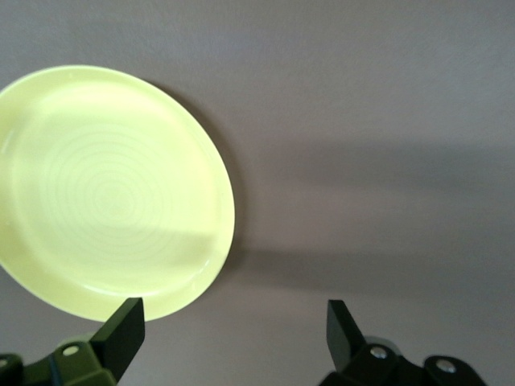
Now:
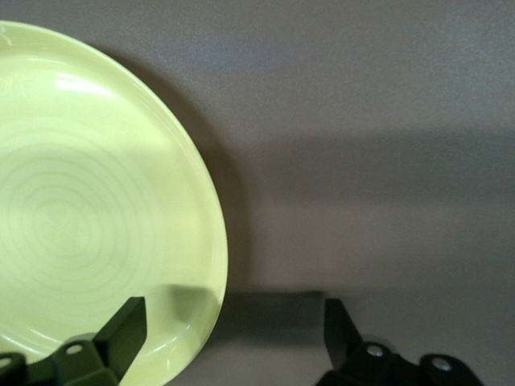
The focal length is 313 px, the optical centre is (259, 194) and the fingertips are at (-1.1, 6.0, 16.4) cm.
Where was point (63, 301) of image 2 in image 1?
[112, 252]
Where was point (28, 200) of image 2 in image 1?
[90, 182]
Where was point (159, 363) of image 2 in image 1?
[189, 287]
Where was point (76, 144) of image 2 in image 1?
[124, 141]
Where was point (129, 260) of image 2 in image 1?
[162, 224]
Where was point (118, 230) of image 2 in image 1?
[156, 202]
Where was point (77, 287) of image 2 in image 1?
[123, 242]
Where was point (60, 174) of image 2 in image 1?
[115, 164]
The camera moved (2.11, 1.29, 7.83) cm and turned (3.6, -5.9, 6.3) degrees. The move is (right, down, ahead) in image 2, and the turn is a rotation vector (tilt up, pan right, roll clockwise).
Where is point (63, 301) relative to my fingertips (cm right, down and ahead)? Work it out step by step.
Same point in image 1: (112, 252)
Lens distortion: small
With the camera's turn undone = (112, 252) rotated by (-3.6, 5.9, -6.3) degrees = (156, 284)
Parallax in x = 156 - 63 = 93 px
Pixels from centre = 156 - 259 = -103 px
Depth = (focal length × move right - pixels from centre × move ahead) / parallax = (313 × 2.11 - (-103) × 7.83) / 93 = (660.43 - (-806.49)) / 93 = 1466.92 / 93 = 15.8 cm
Right of the camera ≈ -10.1 cm
Down from the camera ≈ 5.5 cm
Offset = (right, down, depth) - fingertips = (-10.1, 5.5, 15.8) - (-1.1, 6.0, 16.4) = (-9.0, -0.5, -0.6) cm
Between the fingers? no
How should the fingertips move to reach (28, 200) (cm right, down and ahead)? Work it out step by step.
Same point in image 1: (90, 182)
Lens distortion: small
With the camera's turn undone = (90, 182) rotated by (-3.6, 5.9, -6.3) degrees = (130, 218)
Parallax in x = 130 - 28 = 102 px
Pixels from centre = 130 - 259 = -129 px
Depth = (focal length × move right - pixels from centre × move ahead) / parallax = (313 × 2.11 - (-129) × 7.83) / 102 = (660.43 - (-1010.07)) / 102 = 1670.5 / 102 = 16.4 cm
Right of the camera ≈ -12.3 cm
Down from the camera ≈ 0.3 cm
Offset = (right, down, depth) - fingertips = (-12.3, 0.3, 16.4) - (-1.1, 6.0, 16.4) = (-11.2, -5.7, 0.0) cm
Between the fingers? no
